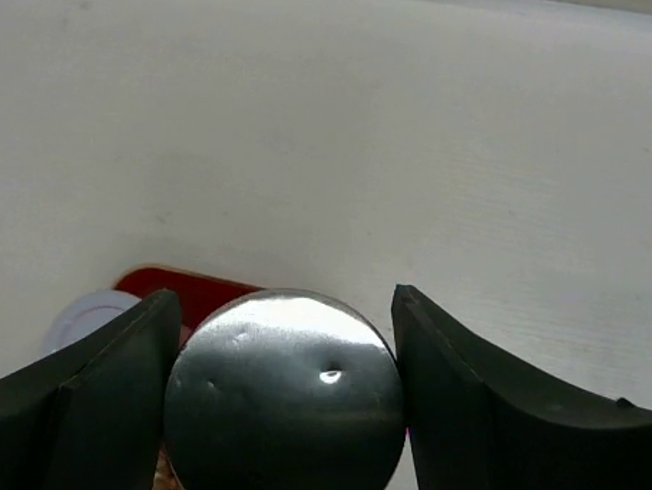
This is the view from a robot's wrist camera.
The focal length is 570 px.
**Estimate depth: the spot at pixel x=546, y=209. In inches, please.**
15.1 in

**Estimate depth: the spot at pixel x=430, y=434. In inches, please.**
4.1 in

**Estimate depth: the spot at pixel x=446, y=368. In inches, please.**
3.7 in

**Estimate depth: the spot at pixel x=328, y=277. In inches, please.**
14.7 in

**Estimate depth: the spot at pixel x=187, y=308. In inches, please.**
14.4 in

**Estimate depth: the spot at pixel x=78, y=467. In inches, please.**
3.2 in

